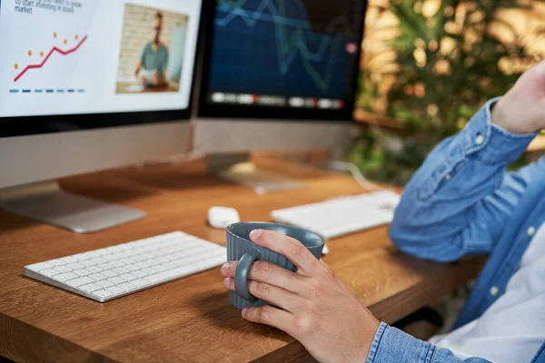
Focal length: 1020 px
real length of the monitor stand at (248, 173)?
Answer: 18 cm or so.
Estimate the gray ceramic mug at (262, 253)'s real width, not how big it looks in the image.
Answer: Best guess: 11 cm.
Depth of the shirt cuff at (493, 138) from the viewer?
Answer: That's 143 cm.
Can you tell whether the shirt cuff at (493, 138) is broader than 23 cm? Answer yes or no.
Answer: No
